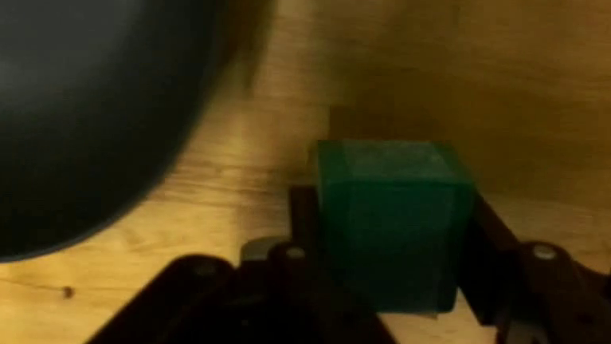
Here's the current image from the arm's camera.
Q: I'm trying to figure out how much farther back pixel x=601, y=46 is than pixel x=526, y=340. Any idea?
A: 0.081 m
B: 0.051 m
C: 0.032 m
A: A
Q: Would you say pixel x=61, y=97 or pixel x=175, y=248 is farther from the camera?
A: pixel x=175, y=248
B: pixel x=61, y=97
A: A
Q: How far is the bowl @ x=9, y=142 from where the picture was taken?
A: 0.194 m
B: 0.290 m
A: A
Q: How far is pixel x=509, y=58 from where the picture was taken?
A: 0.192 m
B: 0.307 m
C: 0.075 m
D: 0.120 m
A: A
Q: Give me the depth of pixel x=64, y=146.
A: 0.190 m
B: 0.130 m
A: A
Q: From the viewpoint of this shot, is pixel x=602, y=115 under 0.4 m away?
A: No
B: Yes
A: B
